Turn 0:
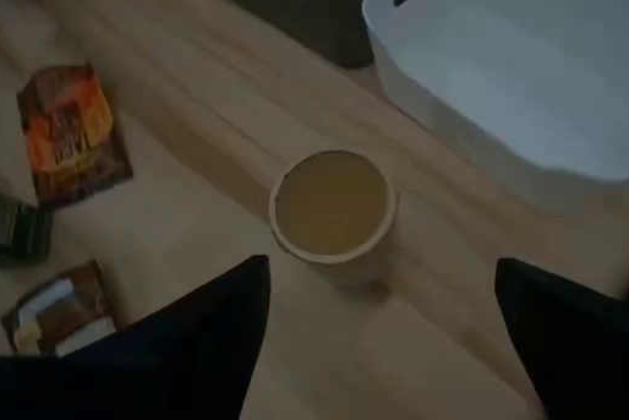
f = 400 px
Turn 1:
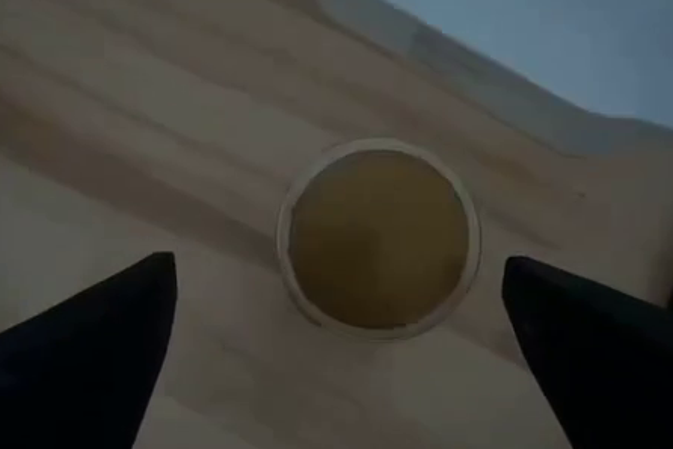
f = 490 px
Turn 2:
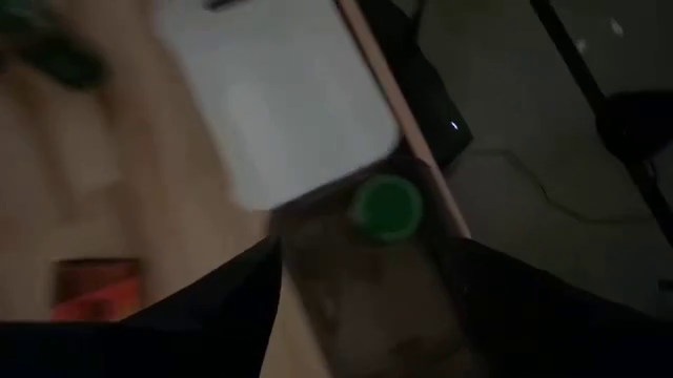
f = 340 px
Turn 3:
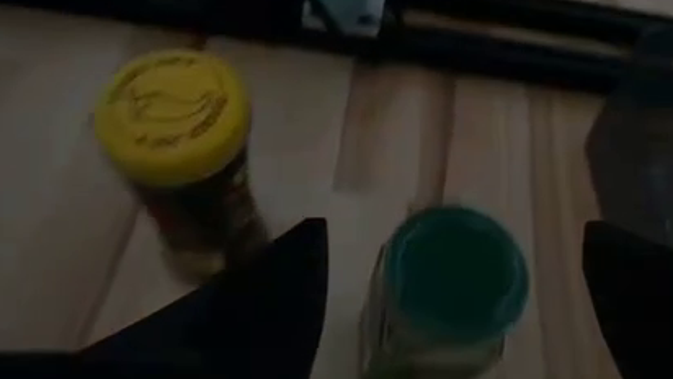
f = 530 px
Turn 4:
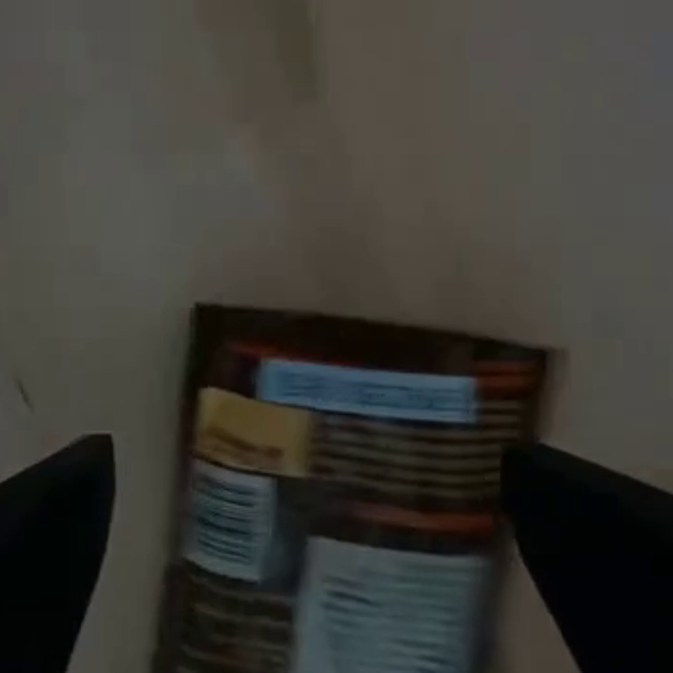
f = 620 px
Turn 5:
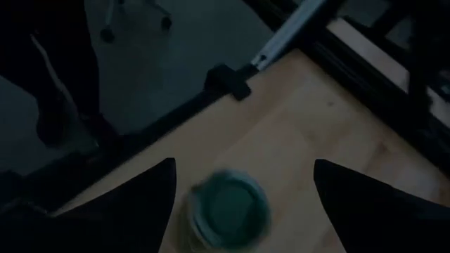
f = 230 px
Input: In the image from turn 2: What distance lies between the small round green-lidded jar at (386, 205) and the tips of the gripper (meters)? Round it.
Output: Distance is 0.12 m.
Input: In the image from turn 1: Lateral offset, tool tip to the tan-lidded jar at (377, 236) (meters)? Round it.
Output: Close to 0.01 m right.
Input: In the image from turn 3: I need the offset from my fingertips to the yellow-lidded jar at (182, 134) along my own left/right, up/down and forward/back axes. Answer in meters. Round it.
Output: Move 0.08 m left, 0.00 m up and 0.06 m forward.
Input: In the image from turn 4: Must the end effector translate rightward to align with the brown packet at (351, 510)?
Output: yes
